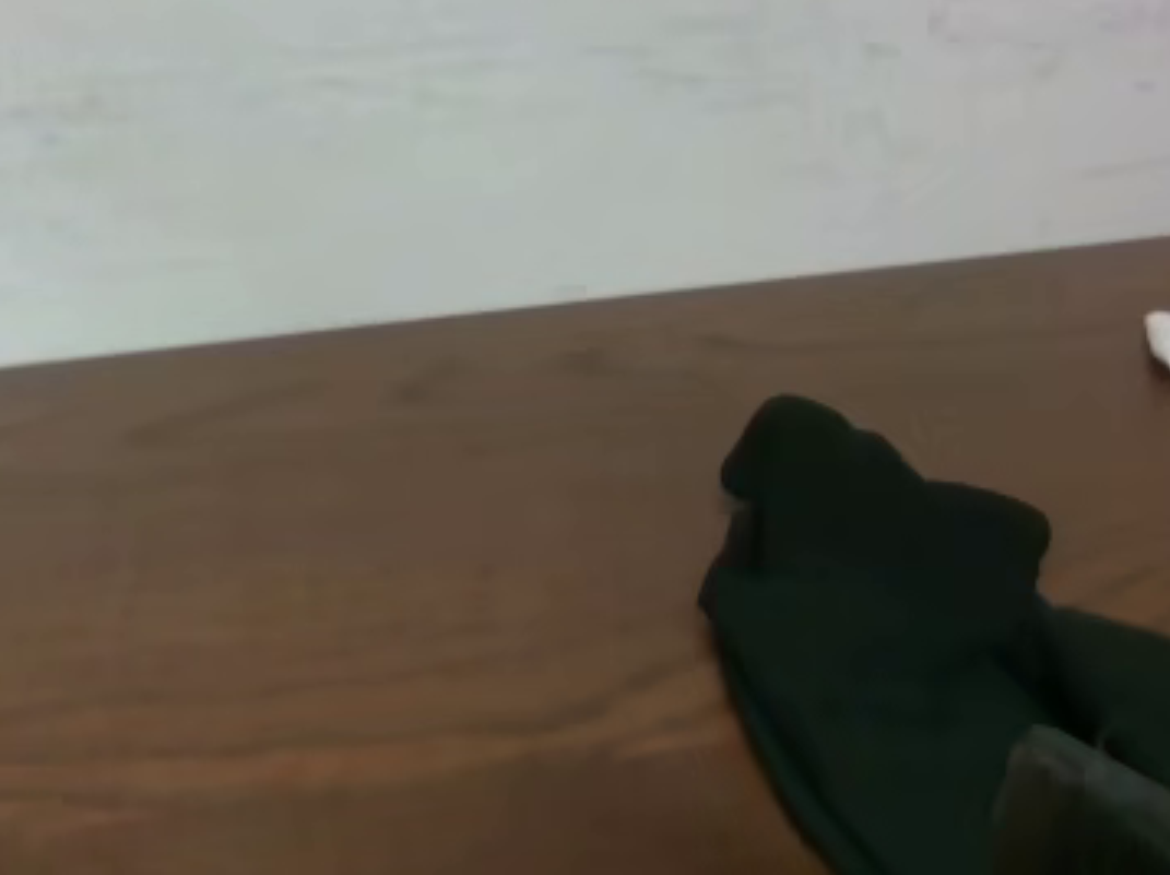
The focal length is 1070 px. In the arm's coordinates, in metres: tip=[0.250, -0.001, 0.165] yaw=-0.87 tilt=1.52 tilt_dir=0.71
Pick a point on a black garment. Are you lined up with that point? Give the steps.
Black garment: pixel (899, 650)
Spot straight below the gripper: below the picture
Offset right in the picture ≈ 0.106 m
Offset up in the picture ≈ 0.175 m
Picture right, in the arm's axes = (cos(yaw), sin(yaw)) = (cos(-0.87), sin(-0.87)) = (0.645, -0.764)
Picture up, in the arm's axes = (-sin(yaw), cos(yaw)) = (0.764, 0.645)
Move = offset right × picture right + offset up × picture up = 0.106 × (0.645, -0.764) + 0.175 × (0.764, 0.645) = (0.202, 0.032) m
New position = tip + move = (0.250, -0.001) + (0.202, 0.032) = (0.452, 0.031) m
Distance to move = √(0.202² + 0.032²) = 0.205 m
Lined up (within 0.02 m)? 0.205 ≥ 0.02, so no
